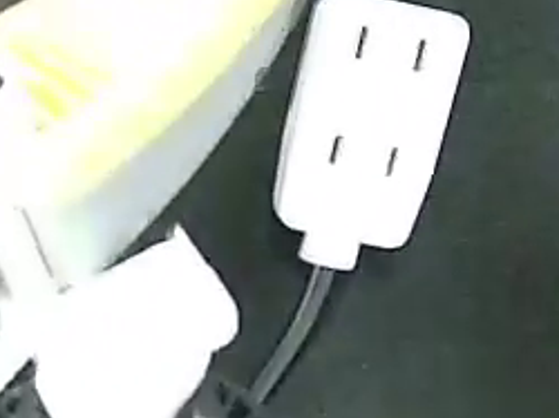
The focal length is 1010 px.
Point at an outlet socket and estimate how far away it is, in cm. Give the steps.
Pixel: (367, 115)
Edge pixels: (331, 267), (397, 0)
Size in pixels = √((397 − 331)² + (267 − 0)²) = 275 px
Actual size ≈ 5.7 cm
Depth = focal length × actual size ÷ size in pixels = 1010 × 5.7 ÷ 275 = 20.9 cm
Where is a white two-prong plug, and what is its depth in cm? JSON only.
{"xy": [128, 336], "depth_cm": 13.0}
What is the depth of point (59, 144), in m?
0.121
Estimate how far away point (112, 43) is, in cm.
12.9
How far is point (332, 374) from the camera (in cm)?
24.2
